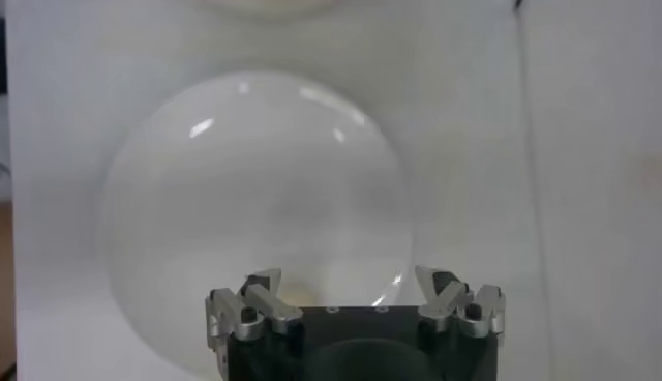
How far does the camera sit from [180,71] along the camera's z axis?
1.164 feet

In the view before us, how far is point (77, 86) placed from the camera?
33.0cm

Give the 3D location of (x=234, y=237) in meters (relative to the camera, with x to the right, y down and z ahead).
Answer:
(-0.104, 0.043, 0.356)

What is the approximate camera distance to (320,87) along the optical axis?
1.211 feet

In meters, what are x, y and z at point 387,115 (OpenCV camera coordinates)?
(0.065, -0.098, 0.412)

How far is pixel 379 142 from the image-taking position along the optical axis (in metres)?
0.39

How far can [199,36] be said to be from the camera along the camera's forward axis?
362 mm

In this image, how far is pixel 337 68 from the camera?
0.40m

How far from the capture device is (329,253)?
14.99 inches

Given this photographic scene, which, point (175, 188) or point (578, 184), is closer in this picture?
point (175, 188)

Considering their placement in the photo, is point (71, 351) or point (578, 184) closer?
point (71, 351)

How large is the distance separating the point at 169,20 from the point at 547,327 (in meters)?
0.60

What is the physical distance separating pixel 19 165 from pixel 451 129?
18.20 inches

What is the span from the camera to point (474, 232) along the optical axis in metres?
0.43

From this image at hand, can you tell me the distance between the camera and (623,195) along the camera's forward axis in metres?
0.37

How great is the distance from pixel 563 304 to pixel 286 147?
15.99 inches

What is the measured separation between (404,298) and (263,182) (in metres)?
0.21

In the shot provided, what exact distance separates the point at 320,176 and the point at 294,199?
0.04 metres

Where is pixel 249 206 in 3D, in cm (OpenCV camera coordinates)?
(-8.9, 1.0, 36.2)

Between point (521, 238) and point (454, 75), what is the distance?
0.768 ft

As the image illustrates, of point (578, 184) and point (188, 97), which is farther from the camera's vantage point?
point (578, 184)
